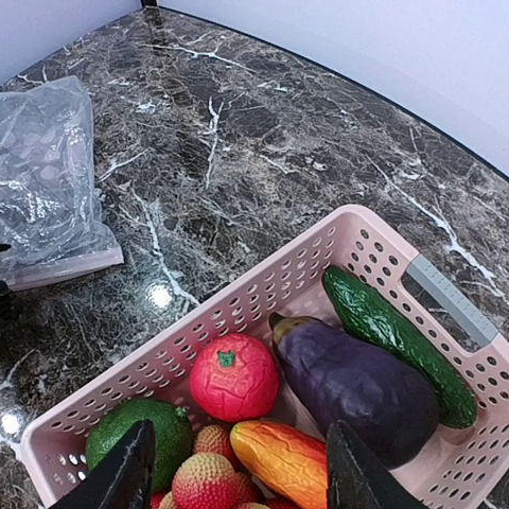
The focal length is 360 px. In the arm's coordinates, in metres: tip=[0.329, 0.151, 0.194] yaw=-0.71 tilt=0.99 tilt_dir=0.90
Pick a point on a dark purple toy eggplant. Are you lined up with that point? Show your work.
Dark purple toy eggplant: at (345, 379)
Where the gripper would land if lowered straight down: (255, 448)
Error right in the picture ≈ 0.058 m
Error up in the picture ≈ 0.040 m
Picture right, in the arm's axes = (cos(yaw), sin(yaw)) = (cos(-0.71), sin(-0.71)) = (0.758, -0.652)
Picture up, in the arm's axes = (-sin(yaw), cos(yaw)) = (0.652, 0.758)
Move = error right × picture right + error up × picture up = 0.058 × (0.758, -0.652) + 0.040 × (0.652, 0.758) = (0.070, -0.007) m
Goal = tip + move = (0.329, 0.151) + (0.070, -0.007) = (0.399, 0.144) m
Distance to move = √(0.070² + (-0.007)²) = 0.070 m
Lined up (within 0.02 m)? 0.070 ≥ 0.02, so no
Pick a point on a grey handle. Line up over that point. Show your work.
Grey handle: at (474, 322)
Where the gripper would land if lowered straight down: (255, 448)
Error right in the picture ≈ 0.147 m
Error up in the picture ≈ 0.063 m
Picture right, in the arm's axes = (cos(yaw), sin(yaw)) = (cos(-0.71), sin(-0.71)) = (0.758, -0.652)
Picture up, in the arm's axes = (-sin(yaw), cos(yaw)) = (0.652, 0.758)
Move = error right × picture right + error up × picture up = 0.147 × (0.758, -0.652) + 0.063 × (0.652, 0.758) = (0.153, -0.048) m
Goal = tip + move = (0.329, 0.151) + (0.153, -0.048) = (0.482, 0.103) m
Distance to move = √(0.153² + (-0.048)²) = 0.160 m
Lined up to begin with (within 0.02 m)? 0.160 ≥ 0.02, so no
